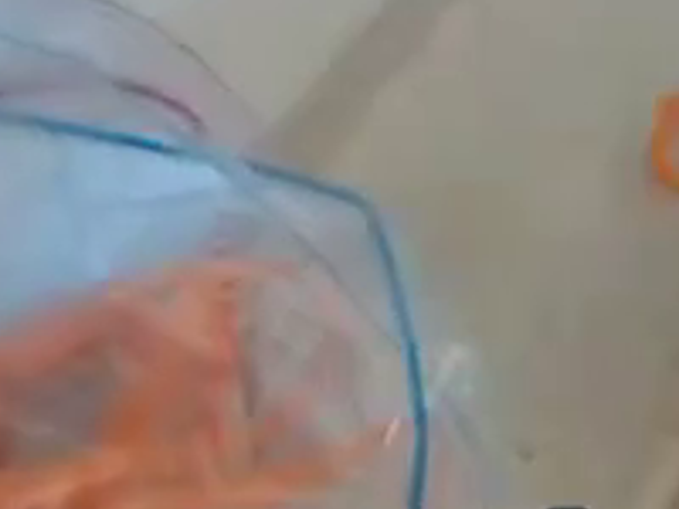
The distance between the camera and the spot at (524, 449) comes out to 20.9 cm.
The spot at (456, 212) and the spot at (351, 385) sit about 4.4 cm from each other.
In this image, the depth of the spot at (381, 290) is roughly 22.2 cm.
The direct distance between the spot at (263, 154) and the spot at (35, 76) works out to 4.3 cm.
